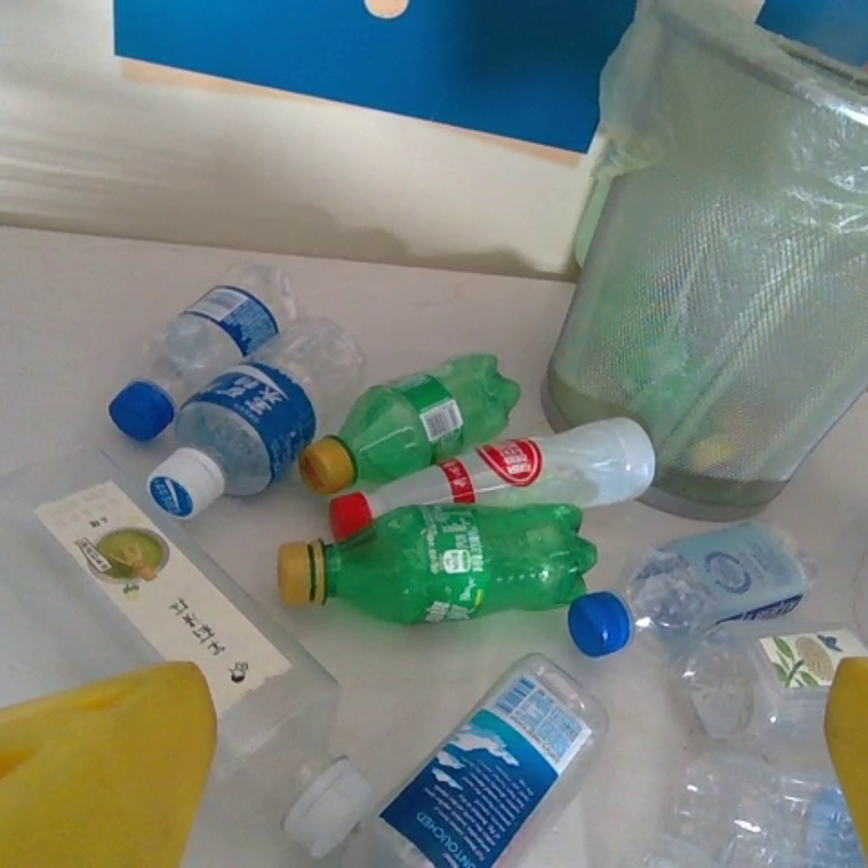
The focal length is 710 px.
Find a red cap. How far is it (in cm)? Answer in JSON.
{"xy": [351, 516], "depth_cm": 38.0}
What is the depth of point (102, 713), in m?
0.08
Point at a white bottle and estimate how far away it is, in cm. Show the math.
Pixel: (246, 425)
Edge pixels: (219, 377), (290, 464)
Size in the image = sqrt((290 - 219)^2 + (464 - 377)^2) = 112 px
Actual size ≈ 6.0 cm
Depth = focal length * actual size / size in the image = 710 * 6.0 / 112 = 38.0 cm
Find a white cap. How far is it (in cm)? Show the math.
Pixel: (322, 814)
Edge pixels: (309, 789), (352, 828)
Size in the image = sqrt((352 - 309)^2 + (828 - 789)^2) = 58 px
Actual size ≈ 2.1 cm
Depth = focal length * actual size / size in the image = 710 * 2.1 / 58 = 25.7 cm
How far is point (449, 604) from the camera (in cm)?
34.6
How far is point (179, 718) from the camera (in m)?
0.09
